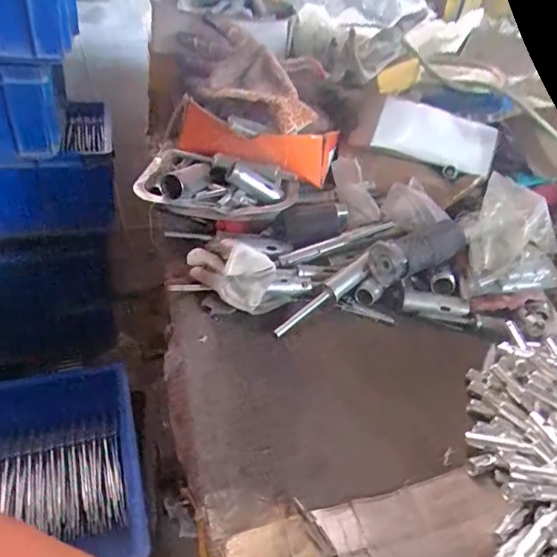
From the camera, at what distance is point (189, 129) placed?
0.654m

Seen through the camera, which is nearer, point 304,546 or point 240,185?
point 304,546

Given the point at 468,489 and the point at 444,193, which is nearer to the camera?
the point at 468,489

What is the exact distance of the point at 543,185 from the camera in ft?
2.142

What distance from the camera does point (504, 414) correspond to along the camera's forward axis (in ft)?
1.328

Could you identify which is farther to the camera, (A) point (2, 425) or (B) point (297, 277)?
(A) point (2, 425)

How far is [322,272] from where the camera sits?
537mm

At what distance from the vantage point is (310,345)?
45.4 centimetres

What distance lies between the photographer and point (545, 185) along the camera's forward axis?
653 millimetres

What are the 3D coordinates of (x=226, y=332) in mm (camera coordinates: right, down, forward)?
(-47, 49, 447)

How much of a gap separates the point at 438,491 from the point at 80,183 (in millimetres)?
782

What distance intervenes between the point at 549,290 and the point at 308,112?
346 millimetres

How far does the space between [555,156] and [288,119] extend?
0.352 meters

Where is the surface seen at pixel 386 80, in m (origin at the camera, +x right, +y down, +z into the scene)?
(0.133, -0.244, 0.603)

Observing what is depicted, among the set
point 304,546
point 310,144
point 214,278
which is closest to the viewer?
point 304,546

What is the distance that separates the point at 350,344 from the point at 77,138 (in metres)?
0.811

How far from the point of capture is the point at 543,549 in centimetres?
30.2

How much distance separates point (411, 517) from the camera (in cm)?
32.8

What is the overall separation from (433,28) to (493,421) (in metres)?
0.634

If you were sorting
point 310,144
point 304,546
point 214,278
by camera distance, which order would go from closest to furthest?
1. point 304,546
2. point 214,278
3. point 310,144

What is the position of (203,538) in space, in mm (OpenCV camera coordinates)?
(-45, 157, 296)

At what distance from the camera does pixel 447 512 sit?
1.098 ft

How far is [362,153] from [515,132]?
0.196 m
